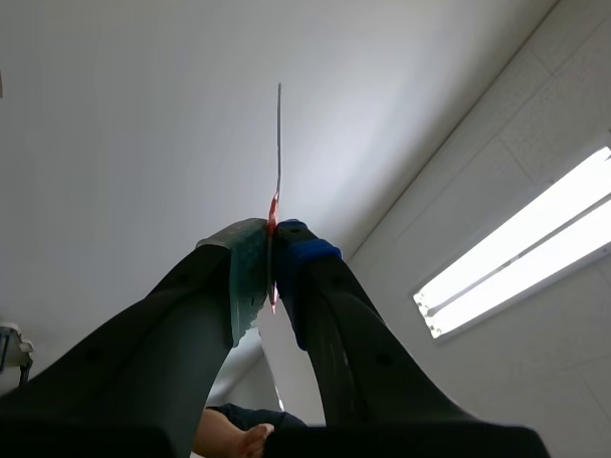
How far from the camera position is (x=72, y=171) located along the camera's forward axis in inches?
48.51

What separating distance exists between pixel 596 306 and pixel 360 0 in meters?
1.183

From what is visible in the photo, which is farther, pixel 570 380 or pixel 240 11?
pixel 570 380

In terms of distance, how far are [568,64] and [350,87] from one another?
677mm

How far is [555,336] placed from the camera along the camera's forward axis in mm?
1380

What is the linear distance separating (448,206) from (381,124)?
0.520 m

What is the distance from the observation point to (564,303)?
133.1 cm

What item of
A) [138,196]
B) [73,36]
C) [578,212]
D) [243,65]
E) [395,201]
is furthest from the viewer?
[395,201]

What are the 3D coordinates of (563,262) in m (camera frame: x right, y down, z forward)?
(0.870, 0.114, 1.307)

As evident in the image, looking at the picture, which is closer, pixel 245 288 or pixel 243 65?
pixel 245 288

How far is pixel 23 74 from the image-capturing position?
3.047 ft

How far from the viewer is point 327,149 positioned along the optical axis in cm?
150.8

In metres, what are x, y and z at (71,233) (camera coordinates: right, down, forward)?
(-0.891, 0.017, 1.494)

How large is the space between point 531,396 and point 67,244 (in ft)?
6.270

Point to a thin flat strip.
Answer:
(277,147)

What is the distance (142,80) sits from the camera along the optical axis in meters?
1.035

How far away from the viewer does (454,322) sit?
1.811 m

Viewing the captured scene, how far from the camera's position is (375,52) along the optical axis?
1.181m
